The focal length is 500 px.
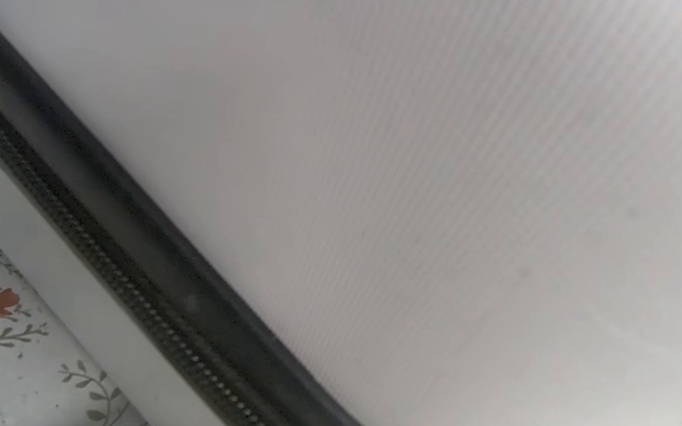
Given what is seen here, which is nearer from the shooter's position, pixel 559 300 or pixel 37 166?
pixel 559 300

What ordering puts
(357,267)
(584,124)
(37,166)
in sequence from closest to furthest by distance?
(584,124) → (357,267) → (37,166)

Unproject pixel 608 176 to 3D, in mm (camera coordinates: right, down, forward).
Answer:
(26, -3, 51)

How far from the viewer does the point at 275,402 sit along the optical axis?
87 millimetres

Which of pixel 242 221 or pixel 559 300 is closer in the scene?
pixel 559 300

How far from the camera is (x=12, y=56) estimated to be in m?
0.101

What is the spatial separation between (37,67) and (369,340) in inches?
3.16

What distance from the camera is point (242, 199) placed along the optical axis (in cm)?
7.8

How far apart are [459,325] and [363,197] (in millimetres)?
20

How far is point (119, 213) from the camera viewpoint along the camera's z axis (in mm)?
94

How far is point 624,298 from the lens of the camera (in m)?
0.056

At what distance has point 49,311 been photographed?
197 millimetres

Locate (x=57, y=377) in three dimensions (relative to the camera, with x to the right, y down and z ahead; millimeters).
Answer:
(-109, 59, 183)

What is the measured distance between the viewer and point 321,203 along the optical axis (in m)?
0.069

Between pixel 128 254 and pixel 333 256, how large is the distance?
0.155 feet

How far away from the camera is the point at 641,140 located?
4.9cm

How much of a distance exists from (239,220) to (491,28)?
0.149 feet

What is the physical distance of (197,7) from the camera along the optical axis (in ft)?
0.227

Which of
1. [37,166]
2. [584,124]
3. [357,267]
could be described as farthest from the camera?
[37,166]

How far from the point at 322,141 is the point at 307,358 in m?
0.038

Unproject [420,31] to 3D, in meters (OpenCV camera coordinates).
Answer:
(0.008, -0.017, 0.054)

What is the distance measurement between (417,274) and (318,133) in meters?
0.021

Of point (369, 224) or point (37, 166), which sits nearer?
point (369, 224)
